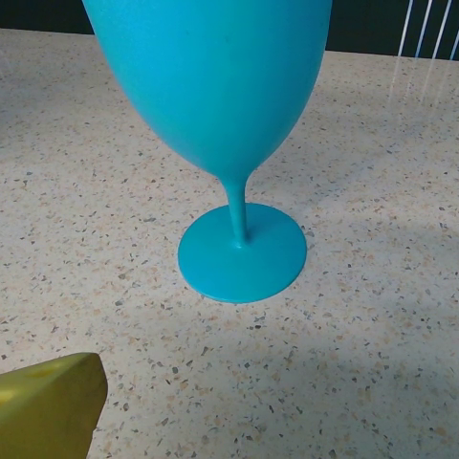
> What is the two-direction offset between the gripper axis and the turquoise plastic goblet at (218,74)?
2.0 cm left and 6.6 cm up.
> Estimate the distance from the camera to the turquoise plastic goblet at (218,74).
10.4 cm.
